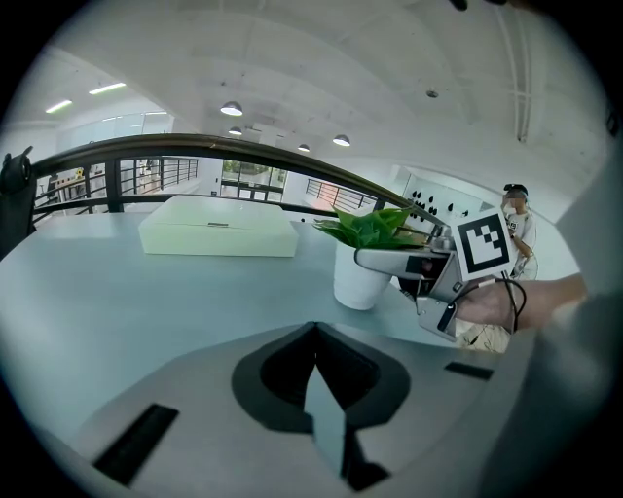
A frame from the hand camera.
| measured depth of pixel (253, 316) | 0.17 m |
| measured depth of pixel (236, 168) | 5.73 m |
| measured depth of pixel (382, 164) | 4.01 m |
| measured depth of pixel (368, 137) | 3.89 m |
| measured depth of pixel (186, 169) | 4.09 m |
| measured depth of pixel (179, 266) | 0.20 m |
